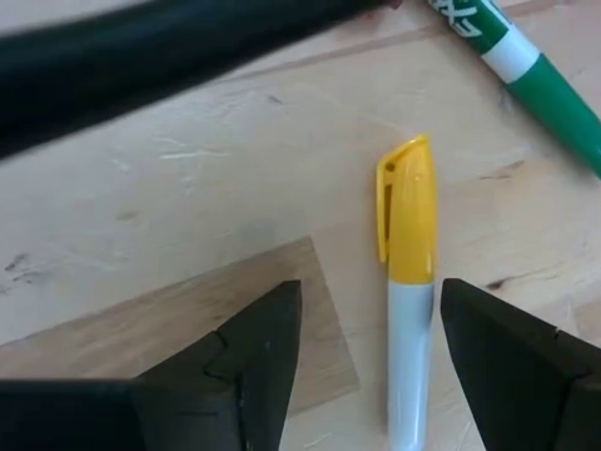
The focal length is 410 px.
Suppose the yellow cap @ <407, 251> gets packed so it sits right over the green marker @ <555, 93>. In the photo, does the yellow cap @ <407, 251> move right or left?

Right.

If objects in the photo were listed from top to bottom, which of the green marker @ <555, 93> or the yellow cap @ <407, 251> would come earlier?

The green marker.

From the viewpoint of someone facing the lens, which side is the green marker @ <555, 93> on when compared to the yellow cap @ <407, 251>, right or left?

Left.

